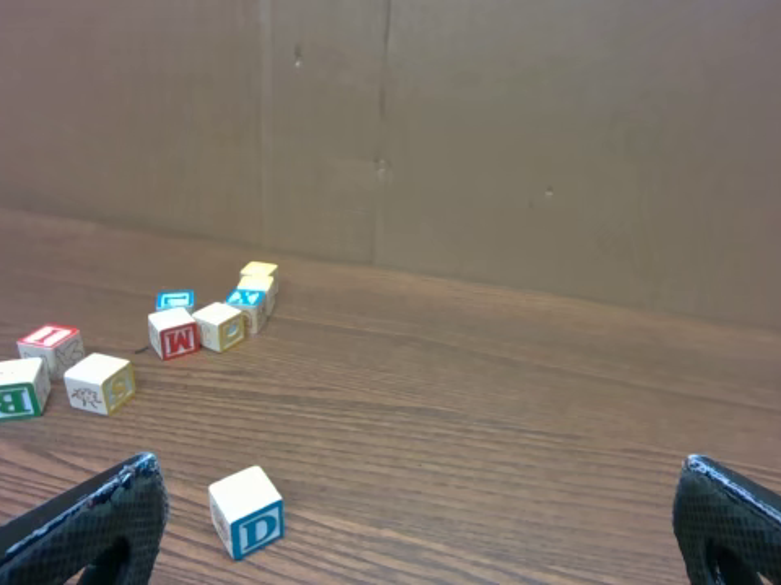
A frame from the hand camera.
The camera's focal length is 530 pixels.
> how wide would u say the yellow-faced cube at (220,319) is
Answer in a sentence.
The real-world width of the yellow-faced cube at (220,319) is close to 3.7cm.
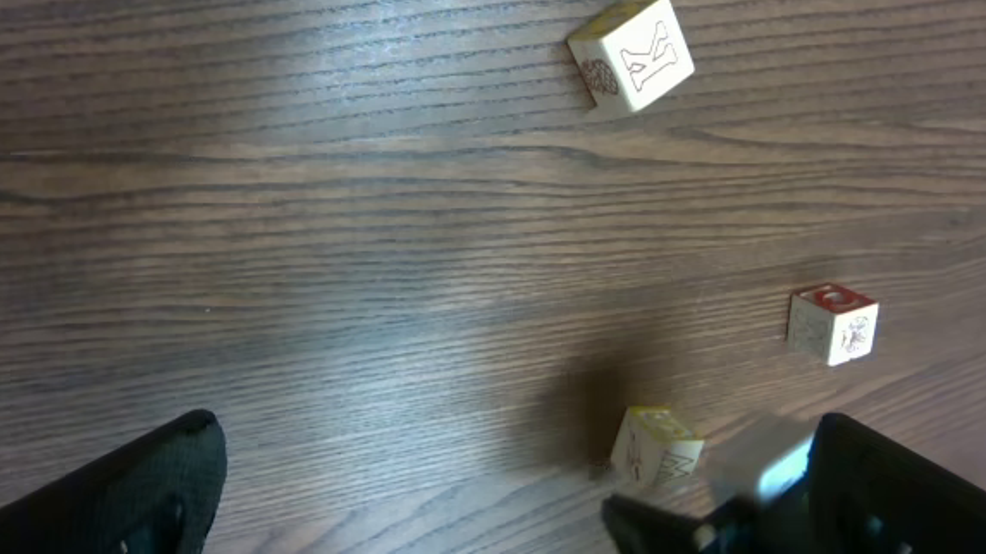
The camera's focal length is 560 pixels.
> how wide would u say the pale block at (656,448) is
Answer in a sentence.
The real-world width of the pale block at (656,448) is close to 3.9cm.
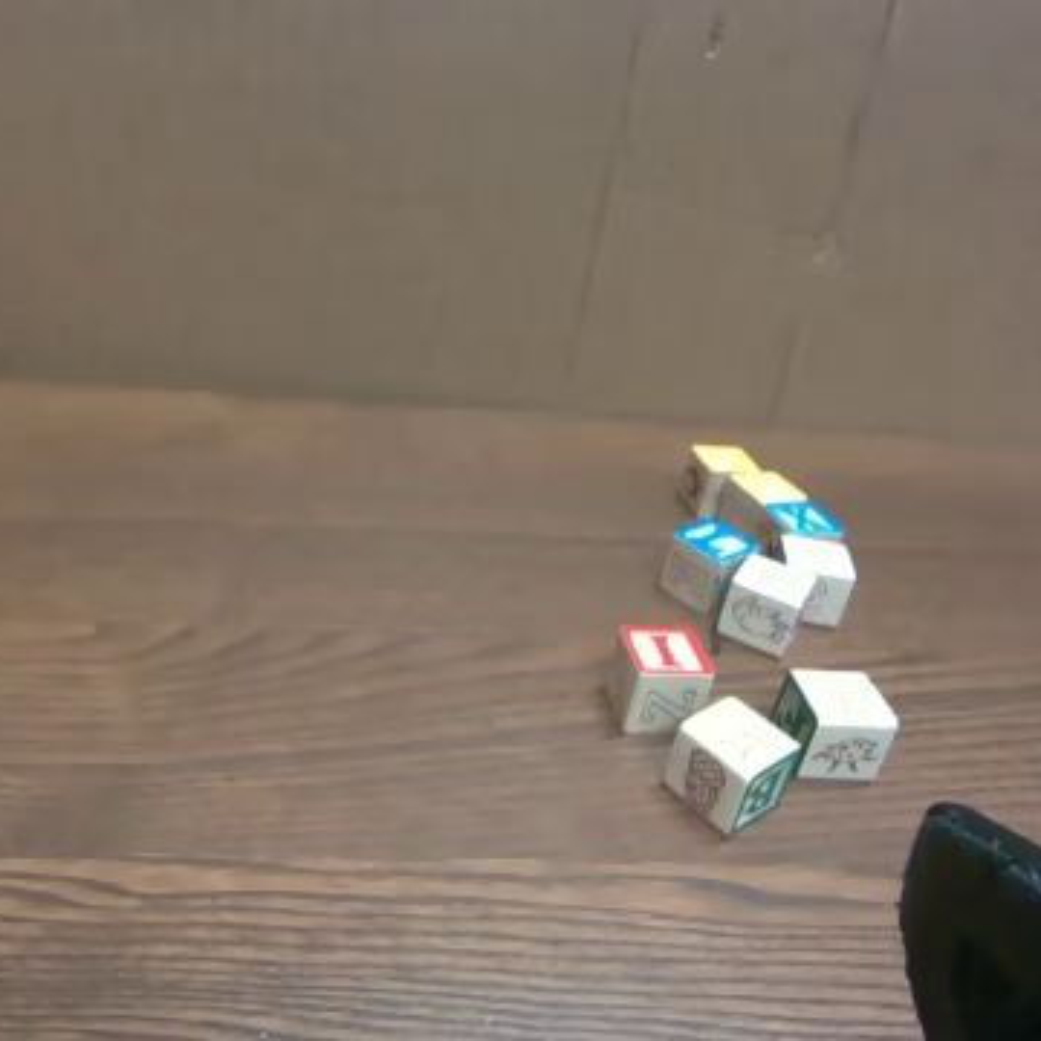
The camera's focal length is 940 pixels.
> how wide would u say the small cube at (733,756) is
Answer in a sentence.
The real-world width of the small cube at (733,756) is close to 4.2cm.
